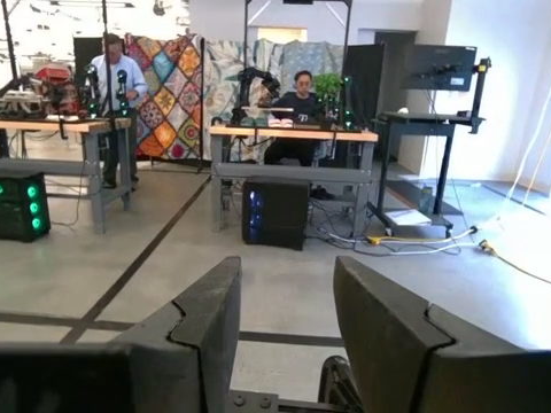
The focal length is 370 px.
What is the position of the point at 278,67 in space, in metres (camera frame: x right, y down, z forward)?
(0.026, -1.447, 3.876)

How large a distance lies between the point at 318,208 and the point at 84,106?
87.93 inches

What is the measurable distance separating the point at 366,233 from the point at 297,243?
2.239 ft

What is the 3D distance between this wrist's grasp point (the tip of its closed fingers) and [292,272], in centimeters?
241.1

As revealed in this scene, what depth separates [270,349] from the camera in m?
1.725

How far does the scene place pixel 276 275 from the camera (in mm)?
2414

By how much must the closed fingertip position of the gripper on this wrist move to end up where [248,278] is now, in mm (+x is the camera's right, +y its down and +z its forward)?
(-179, 440, 2265)

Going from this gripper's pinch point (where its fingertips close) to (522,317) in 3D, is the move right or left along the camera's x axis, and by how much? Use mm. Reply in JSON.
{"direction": "right", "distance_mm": 1376}

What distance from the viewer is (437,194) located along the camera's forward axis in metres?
3.516

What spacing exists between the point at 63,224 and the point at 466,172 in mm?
4622

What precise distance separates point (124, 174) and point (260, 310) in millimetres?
2155

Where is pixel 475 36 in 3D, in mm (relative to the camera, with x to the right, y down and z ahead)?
(2267, -1932, 4319)

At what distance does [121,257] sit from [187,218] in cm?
89.1

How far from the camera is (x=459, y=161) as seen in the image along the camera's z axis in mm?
4779

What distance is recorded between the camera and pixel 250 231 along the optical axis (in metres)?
2.901

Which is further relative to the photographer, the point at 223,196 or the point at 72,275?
the point at 223,196

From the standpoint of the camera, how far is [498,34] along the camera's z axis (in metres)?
4.369

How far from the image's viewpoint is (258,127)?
2.763 m

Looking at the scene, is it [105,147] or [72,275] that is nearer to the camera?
[72,275]

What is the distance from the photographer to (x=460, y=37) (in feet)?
14.057

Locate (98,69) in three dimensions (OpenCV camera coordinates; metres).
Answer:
(-1.659, -1.282, 3.386)

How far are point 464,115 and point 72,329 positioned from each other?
306.7 cm

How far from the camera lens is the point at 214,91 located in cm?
509.1

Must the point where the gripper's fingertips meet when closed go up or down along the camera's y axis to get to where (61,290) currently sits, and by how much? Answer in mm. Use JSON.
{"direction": "down", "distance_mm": 470}
